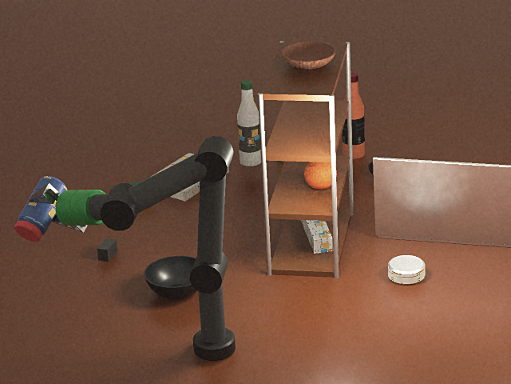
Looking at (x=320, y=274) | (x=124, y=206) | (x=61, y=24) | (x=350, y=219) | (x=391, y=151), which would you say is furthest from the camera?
(x=61, y=24)

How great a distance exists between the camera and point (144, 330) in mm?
3279

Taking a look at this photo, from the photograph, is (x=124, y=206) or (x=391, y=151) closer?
(x=124, y=206)

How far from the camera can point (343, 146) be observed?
400.6 cm

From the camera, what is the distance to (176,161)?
3981 millimetres

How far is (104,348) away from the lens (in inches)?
126.89

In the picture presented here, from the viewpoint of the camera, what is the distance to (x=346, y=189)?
384.4cm

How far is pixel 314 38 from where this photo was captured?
481.7 cm

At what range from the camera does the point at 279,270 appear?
3462 mm

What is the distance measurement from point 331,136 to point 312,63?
0.180m

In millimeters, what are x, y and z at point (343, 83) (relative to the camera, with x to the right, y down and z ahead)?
(265, -325, 4468)

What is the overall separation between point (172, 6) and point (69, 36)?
417 mm

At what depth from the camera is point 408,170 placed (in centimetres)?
347.4

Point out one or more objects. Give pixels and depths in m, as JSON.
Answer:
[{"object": "jar", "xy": [38, 213], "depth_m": 3.062}]

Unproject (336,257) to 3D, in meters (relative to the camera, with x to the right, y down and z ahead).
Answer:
(0.186, 0.149, 3.414)

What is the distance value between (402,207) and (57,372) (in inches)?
36.53

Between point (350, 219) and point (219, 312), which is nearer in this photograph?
point (219, 312)

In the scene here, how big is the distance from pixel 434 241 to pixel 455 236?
0.053 m
